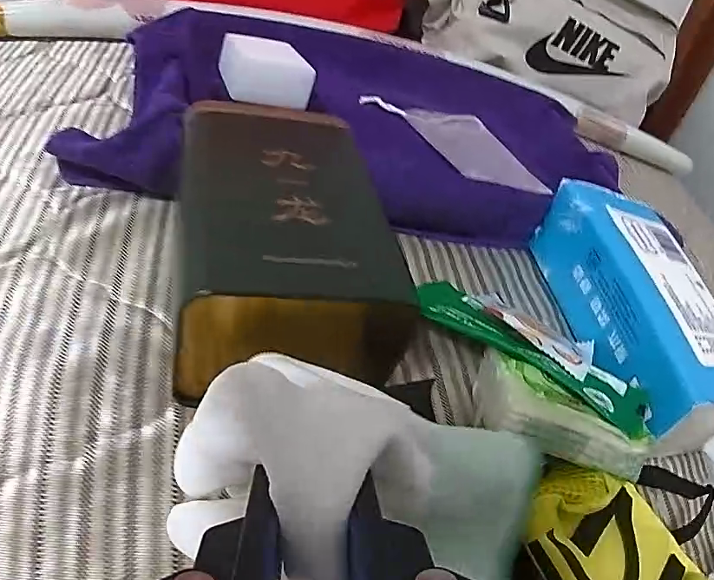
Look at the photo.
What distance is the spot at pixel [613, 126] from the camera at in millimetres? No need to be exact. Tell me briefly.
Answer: Looks like 539 mm.
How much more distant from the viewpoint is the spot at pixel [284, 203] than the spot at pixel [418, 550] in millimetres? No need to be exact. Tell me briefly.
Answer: 98 mm, approximately.
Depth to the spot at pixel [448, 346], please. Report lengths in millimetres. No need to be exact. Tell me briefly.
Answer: Approximately 253 mm.
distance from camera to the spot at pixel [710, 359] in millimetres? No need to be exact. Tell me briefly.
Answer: I'd estimate 221 mm.
